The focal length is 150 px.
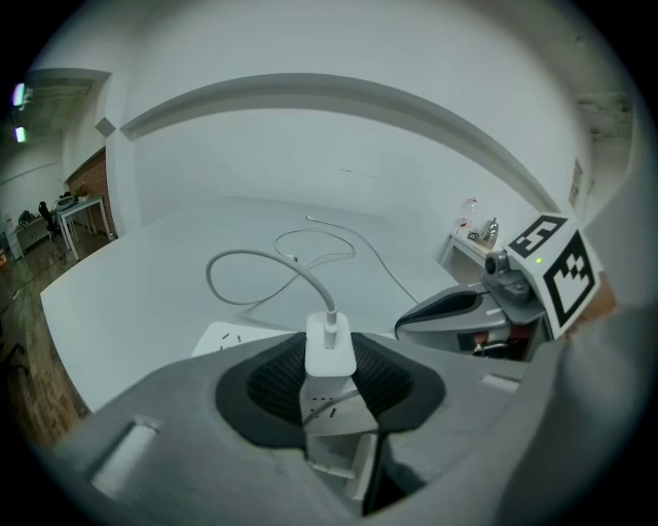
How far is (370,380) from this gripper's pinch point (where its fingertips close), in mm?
44

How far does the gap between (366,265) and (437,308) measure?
0.211 meters

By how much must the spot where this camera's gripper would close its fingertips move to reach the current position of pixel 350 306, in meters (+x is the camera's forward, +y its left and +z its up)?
(0.116, -0.025, -0.016)

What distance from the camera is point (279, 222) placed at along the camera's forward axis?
0.518 m

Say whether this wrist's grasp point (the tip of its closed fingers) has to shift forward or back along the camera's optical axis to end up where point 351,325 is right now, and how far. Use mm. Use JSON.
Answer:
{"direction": "forward", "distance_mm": 86}

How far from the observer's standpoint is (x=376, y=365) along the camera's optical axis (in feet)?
0.223

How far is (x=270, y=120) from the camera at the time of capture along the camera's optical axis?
75.9cm

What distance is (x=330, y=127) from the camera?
2.528 ft

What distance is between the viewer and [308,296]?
23.1cm

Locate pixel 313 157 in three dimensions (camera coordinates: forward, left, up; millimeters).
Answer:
(866, 94, 648)

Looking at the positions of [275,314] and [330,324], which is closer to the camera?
[330,324]

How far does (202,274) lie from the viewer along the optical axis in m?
0.223

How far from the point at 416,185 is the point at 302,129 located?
2.660 ft

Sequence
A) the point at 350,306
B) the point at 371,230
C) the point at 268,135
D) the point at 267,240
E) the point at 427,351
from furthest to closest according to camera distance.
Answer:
the point at 268,135 > the point at 371,230 > the point at 267,240 > the point at 350,306 > the point at 427,351

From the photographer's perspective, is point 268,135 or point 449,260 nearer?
point 268,135

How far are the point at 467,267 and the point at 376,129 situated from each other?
1.284m

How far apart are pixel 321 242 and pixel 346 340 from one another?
342 mm

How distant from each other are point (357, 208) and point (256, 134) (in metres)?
0.847

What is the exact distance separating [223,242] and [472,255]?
4.100 ft

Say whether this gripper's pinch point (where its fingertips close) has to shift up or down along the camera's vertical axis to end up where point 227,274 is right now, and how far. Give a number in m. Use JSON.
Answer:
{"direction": "up", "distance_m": 0.029}

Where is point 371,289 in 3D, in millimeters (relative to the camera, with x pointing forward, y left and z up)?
(274, -79, -52)

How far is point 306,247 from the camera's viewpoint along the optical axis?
0.382 m

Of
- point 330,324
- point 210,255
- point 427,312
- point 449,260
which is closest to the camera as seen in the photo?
point 330,324

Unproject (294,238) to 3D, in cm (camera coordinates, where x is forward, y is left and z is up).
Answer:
(41.5, 9.1, 6.0)

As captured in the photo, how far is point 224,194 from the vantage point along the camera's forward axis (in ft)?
3.293

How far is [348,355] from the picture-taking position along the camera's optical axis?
0.088 metres

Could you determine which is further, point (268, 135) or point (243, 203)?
point (268, 135)
